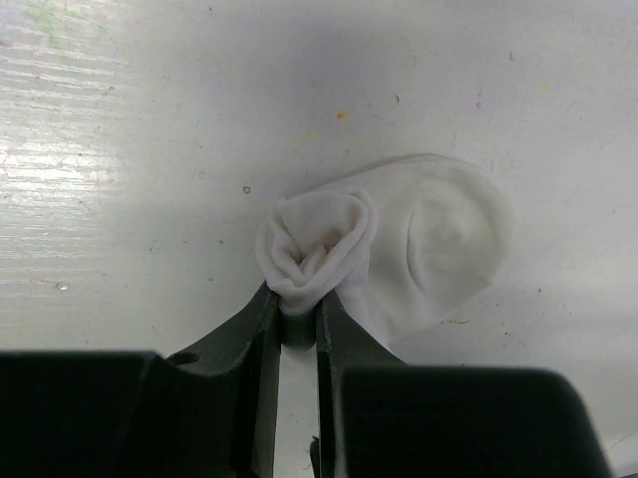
the soft white sock at (x=437, y=249) forward distance from tips along the approach axis (cm): 3.0
fingertip-to-soft white sock at (x=437, y=249) lateral offset (cm; count right as positive): +6.0
